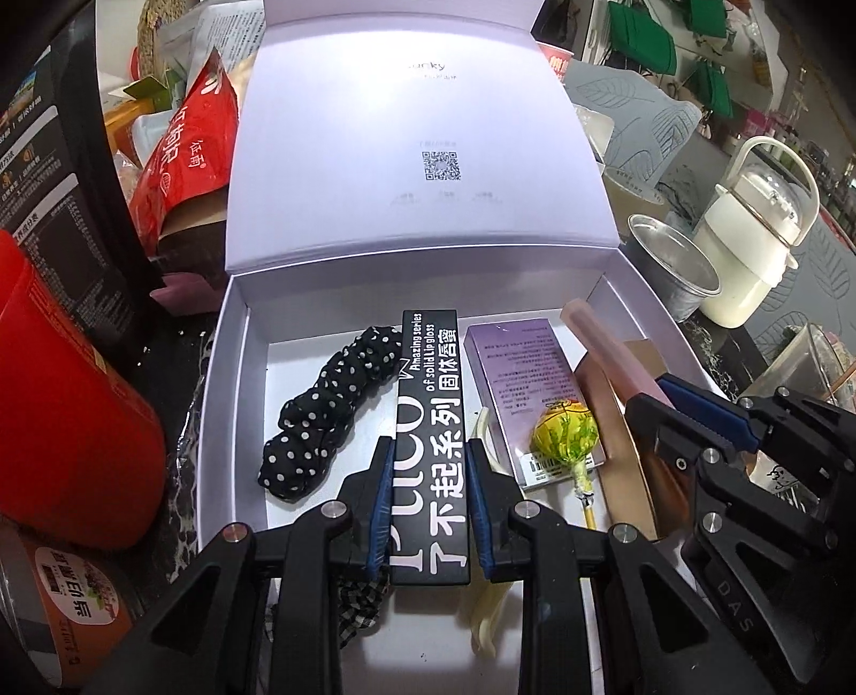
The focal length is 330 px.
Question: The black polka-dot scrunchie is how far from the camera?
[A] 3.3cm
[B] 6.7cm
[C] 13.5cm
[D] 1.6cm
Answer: [C]

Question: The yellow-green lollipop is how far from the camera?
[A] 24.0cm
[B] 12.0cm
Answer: [B]

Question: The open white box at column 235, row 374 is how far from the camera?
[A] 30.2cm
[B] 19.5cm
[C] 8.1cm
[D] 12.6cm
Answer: [D]

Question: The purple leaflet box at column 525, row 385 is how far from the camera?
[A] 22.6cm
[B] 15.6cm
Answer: [B]

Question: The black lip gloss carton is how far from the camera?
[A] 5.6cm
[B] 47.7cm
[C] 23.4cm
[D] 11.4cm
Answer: [D]

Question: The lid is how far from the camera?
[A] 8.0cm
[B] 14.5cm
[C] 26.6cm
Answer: [B]

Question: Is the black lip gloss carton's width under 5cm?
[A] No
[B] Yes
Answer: [B]

